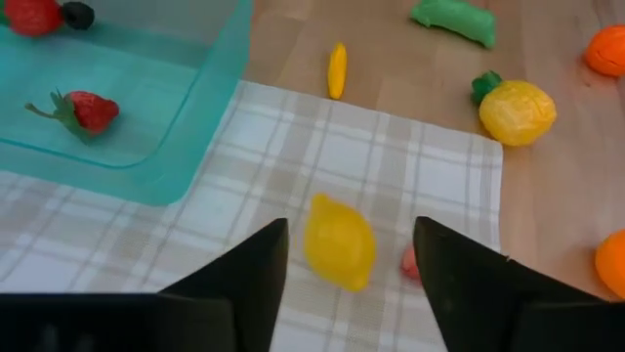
Nudge the lemon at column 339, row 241 a little leftward in the picture: are the strawberry at column 85, row 112 and the lemon then closer together or further apart?
closer together

Suppose this photo were printed on window glass so it reads correctly from indoors. Seen from indoors, is the strawberry at column 85, row 112 to the left or right of the lemon?
left

With pixel columns counted from the left edge, is the teal tupperware's column minus the centre column positive or negative?
negative

Which direction, left or right, do you sweep the teal tupperware to get it farther from the gripper, as the camera sees it?
left

